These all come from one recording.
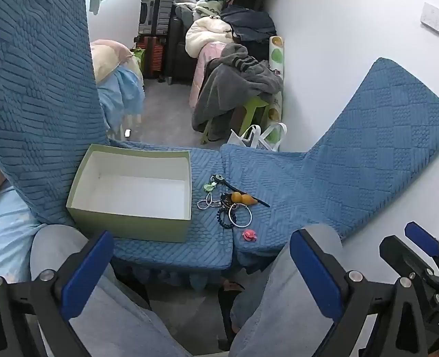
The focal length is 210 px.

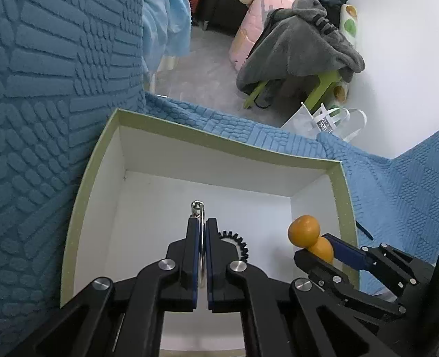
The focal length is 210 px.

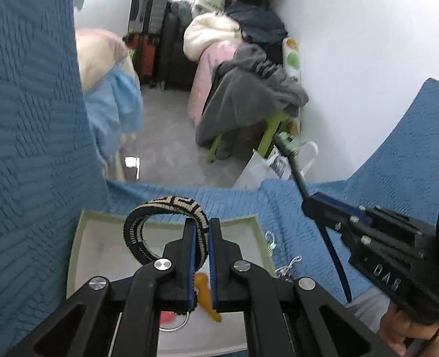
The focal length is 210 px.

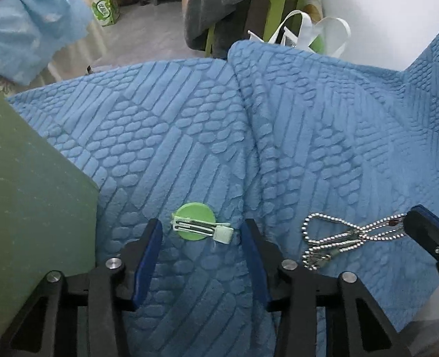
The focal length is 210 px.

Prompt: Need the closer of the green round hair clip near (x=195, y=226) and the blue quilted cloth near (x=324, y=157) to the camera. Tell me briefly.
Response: The green round hair clip is nearer the lens.

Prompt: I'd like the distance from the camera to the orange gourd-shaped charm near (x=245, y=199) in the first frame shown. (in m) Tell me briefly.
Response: It's roughly 0.535 meters from the lens.

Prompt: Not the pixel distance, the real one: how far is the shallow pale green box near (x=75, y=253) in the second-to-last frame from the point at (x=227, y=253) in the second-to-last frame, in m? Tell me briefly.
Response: ~0.207 meters

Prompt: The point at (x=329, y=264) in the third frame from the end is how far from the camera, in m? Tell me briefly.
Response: That's 0.140 meters.

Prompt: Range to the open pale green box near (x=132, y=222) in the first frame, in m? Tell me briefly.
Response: The open pale green box near (x=132, y=222) in the first frame sits about 0.360 meters away.

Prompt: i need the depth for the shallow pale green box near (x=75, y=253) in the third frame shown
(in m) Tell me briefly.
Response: Looks like 0.195 meters.

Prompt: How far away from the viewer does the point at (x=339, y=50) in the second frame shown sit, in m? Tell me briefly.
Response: Around 0.561 meters.

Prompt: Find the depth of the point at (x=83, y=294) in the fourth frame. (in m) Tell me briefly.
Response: Estimated at 0.059 meters.

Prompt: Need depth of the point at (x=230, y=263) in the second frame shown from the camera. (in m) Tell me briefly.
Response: 0.084 meters or so.

